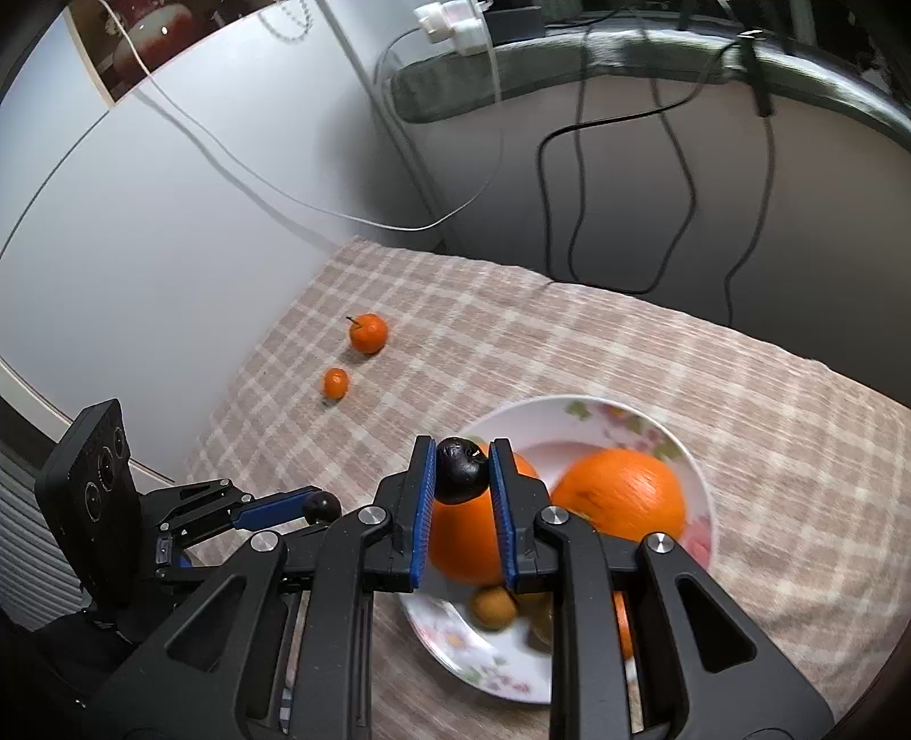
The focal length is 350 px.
Measure the width of the smaller orange fruit located at column 368, row 332 from the image.
Answer: Around 0.036m, I'd say.
How far do you reckon the floral plate located at column 552, row 430 is from the smaller orange fruit located at column 368, row 332?
Answer: Around 0.189m.
If you measured from the camera, would the smaller orange fruit located at column 368, row 332 or the floral plate be closer?
Answer: The floral plate, by the look of it.
